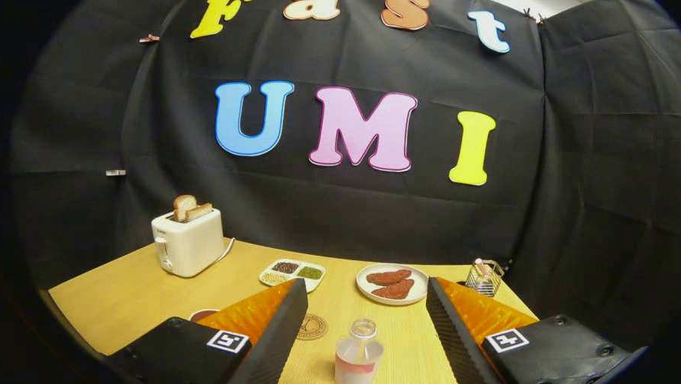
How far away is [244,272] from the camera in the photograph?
63.6cm

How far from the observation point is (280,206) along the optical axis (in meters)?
0.883

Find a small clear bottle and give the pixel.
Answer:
(357, 357)

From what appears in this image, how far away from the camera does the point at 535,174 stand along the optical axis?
31.65 inches

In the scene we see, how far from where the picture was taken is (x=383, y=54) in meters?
0.779

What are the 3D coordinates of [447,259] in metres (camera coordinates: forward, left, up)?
(0.871, -0.406, -0.310)

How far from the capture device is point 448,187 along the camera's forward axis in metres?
0.832

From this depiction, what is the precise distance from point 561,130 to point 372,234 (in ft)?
3.079

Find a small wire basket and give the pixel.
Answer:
(485,278)

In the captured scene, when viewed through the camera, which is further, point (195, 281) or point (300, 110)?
point (300, 110)

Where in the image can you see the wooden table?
(131, 295)

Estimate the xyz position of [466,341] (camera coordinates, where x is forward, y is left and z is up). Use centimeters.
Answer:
(7.0, -4.6, -6.8)

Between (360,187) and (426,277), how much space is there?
40.4cm

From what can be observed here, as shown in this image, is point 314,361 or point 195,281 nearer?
point 314,361

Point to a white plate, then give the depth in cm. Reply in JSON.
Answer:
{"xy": [392, 284], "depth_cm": 60.6}

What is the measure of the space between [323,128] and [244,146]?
1.010 ft

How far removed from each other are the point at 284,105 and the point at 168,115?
58.3cm

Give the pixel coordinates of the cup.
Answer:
(203, 314)

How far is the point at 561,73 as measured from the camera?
63.6 cm

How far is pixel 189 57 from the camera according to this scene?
825mm

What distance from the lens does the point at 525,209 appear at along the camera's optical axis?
826 millimetres

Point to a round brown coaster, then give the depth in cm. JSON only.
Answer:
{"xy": [312, 327], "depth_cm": 41.0}

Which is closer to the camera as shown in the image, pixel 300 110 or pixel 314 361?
pixel 314 361
